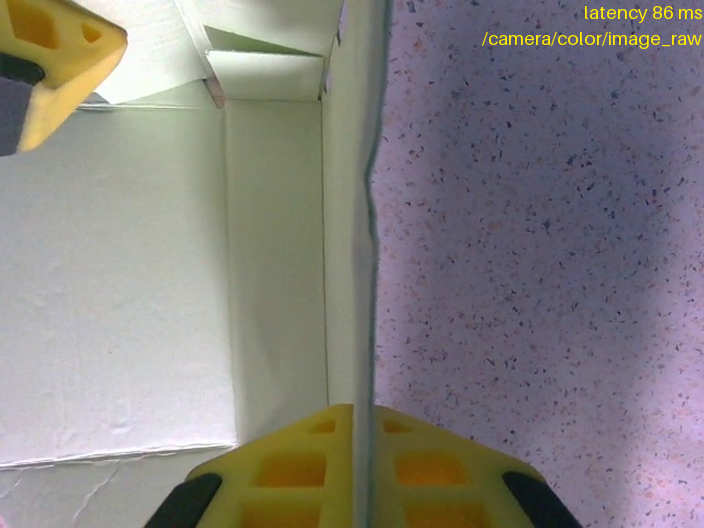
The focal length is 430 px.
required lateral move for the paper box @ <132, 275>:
left
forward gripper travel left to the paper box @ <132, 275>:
8.3 centimeters
